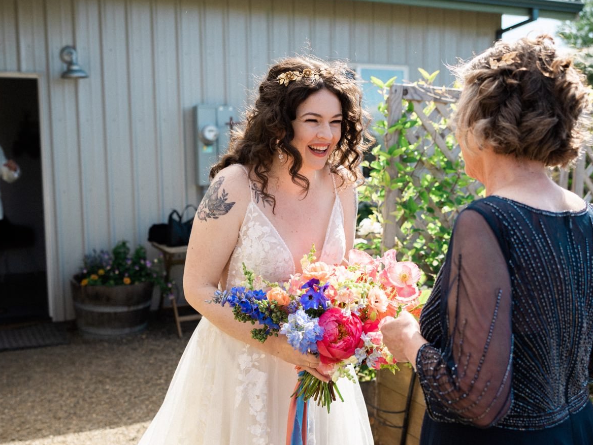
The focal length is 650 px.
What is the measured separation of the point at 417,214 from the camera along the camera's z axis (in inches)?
166

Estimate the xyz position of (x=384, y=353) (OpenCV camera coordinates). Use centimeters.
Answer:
(27, 41, 203)

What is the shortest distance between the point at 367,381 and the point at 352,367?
4.05ft

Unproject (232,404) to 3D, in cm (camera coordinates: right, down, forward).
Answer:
(-24, 68, 239)

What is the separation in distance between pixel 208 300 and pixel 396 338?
2.54 ft

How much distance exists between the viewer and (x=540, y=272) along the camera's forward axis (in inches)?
57.7

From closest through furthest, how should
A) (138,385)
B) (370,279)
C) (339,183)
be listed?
(370,279) < (339,183) < (138,385)

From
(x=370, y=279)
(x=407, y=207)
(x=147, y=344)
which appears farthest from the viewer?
(x=147, y=344)

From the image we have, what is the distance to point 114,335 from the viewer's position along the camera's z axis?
6.21 metres

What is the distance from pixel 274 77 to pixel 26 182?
8.46 metres

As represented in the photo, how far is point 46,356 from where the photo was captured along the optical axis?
5704 millimetres

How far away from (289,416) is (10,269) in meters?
8.47

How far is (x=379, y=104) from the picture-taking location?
163 inches

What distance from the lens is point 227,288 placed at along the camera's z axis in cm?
239

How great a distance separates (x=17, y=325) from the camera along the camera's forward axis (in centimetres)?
649

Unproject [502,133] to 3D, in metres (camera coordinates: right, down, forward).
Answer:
(0.47, -0.20, 1.49)

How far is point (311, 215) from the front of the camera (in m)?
2.51

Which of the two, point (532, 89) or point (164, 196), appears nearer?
point (532, 89)

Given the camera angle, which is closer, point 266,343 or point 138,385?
point 266,343

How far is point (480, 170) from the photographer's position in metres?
1.64

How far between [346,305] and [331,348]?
151 mm

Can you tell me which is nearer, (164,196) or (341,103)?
(341,103)

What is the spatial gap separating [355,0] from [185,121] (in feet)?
7.76
